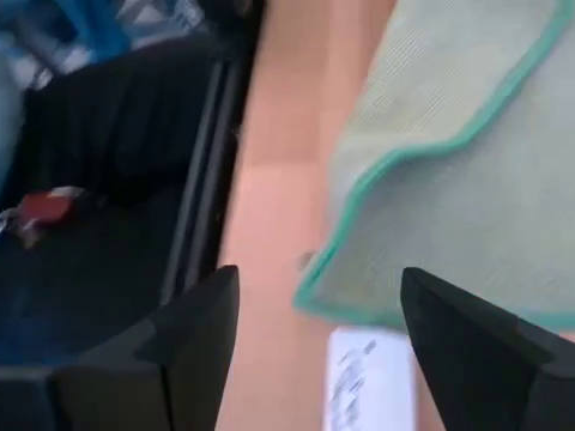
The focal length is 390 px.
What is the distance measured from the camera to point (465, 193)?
176 millimetres

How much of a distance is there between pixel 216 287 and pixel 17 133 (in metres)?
0.532

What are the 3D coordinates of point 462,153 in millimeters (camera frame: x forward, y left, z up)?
(183, -83, 29)

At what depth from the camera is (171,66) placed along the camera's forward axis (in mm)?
520

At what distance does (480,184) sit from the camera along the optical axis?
17.5 cm

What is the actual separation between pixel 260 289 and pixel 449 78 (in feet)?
0.480

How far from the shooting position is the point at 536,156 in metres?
0.171

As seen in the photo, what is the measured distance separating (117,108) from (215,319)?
523mm

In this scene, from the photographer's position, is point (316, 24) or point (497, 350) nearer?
point (497, 350)

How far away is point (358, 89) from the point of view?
21.9 cm

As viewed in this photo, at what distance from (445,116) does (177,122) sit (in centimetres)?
39.8

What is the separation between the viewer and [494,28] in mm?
204

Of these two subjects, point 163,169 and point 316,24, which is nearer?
point 316,24

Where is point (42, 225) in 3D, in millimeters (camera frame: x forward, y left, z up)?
(488, 308, -13)

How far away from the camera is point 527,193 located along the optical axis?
166 millimetres

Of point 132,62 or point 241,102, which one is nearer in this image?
point 241,102

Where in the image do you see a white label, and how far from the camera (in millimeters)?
(367, 374), 160 millimeters

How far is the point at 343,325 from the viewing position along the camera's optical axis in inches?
6.74
